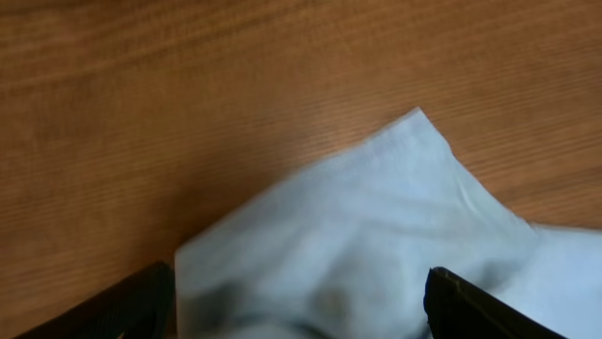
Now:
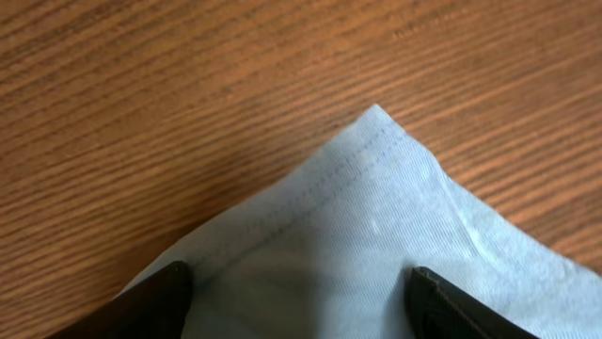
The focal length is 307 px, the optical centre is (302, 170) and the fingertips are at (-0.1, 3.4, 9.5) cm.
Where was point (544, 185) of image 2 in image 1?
[510, 171]
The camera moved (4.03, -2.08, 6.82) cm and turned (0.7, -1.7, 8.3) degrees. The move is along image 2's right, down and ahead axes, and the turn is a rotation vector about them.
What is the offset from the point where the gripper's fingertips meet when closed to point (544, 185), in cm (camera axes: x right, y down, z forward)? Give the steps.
Same point in image 1: (510, 171)
Lens distortion: small
With the camera's turn undone = (510, 171) rotated by (-0.7, 1.7, -8.3) degrees = (522, 143)
Shift in y = 143 - 185 = -42 px
Pixels from centre = 143 - 170 = -27 px
Depth = (focal length * move down - pixels from centre * move ahead) / shift = (307 * (-2.08) - (-27) * 6.82) / (-42) = (-638.56 - (-184.14)) / (-42) = -454.42 / (-42) = 10.8 cm
Right of the camera = (x - centre x) * depth / focal length = (544 - 302) * 10.8 / 307 = 8.5 cm
Down from the camera = (y - centre y) * depth / focal length = (185 - 170) * 10.8 / 307 = 0.5 cm
Offset = (right, down, depth) - fingertips = (8.5, 0.5, 10.8) - (-0.1, 3.4, 9.5) = (8.6, -2.9, 1.3) cm
Between the fingers? no
